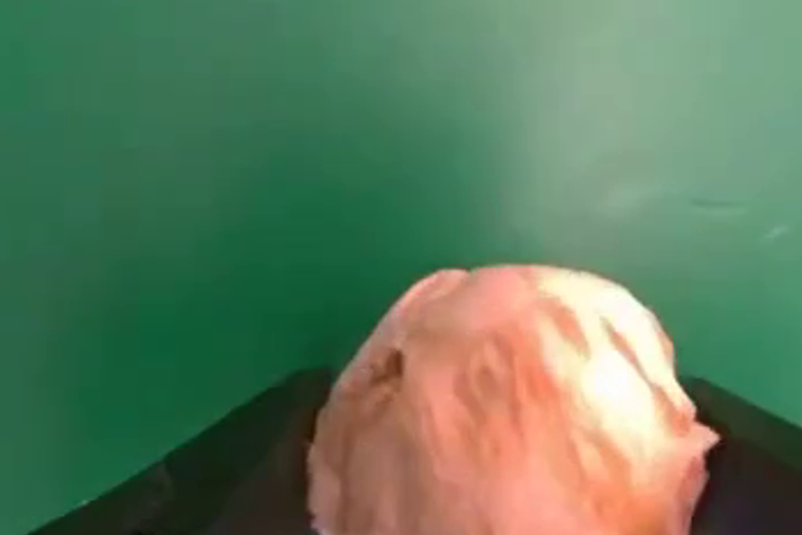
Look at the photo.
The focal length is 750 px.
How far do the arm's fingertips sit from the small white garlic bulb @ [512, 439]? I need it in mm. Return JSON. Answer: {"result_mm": 30}
